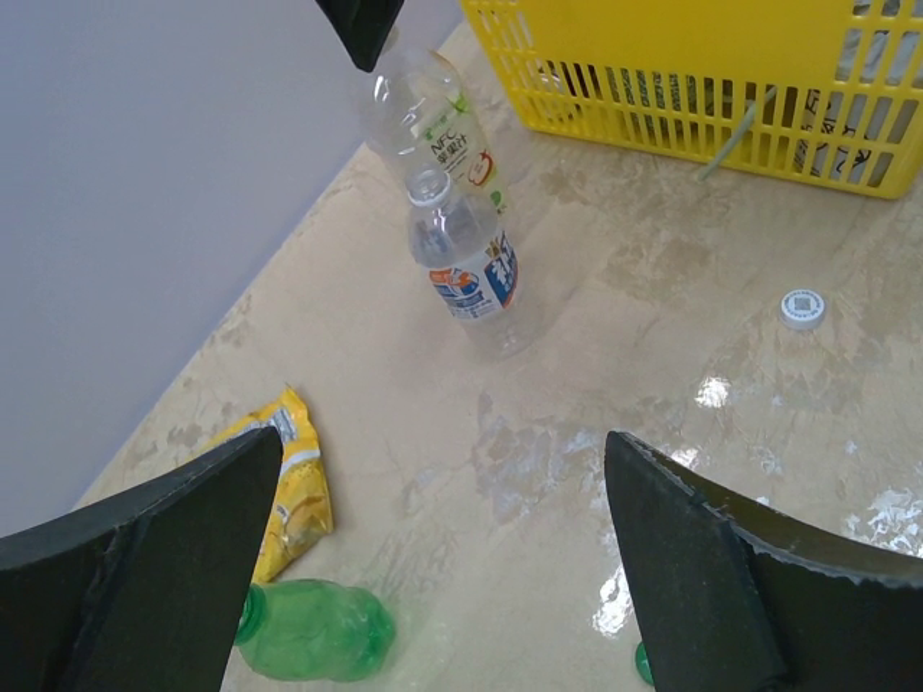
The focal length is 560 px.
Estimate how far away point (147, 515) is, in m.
0.09
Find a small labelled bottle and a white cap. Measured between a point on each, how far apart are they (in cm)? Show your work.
Small labelled bottle: pixel (414, 101), depth ≈ 42.7 cm
White cap: pixel (802, 306), depth ≈ 42.5 cm
Gap across the image ≈ 33.5 cm
Depth gap = 42.7 - 42.5 = 0.2 cm
Distance = sqrt(gap across the image^2 + depth gap^2) = sqrt(33.5^2 + 0.2^2) = 33.5 cm
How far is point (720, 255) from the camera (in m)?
0.48
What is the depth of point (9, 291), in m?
0.51
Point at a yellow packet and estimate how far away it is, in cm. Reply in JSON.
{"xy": [303, 515], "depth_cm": 46.0}
